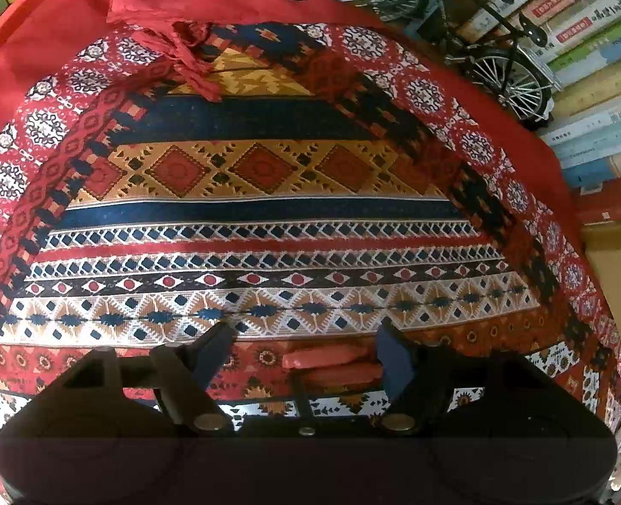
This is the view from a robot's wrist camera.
The depth of point (x=418, y=223) is 18.5cm.
A string stretched from point (x=532, y=143) to point (x=490, y=146) would measure 4.3cm.
Point (x=532, y=143) sits 19.3cm from the camera.
Looking through the camera, point (x=280, y=340) is about 16.6cm away.
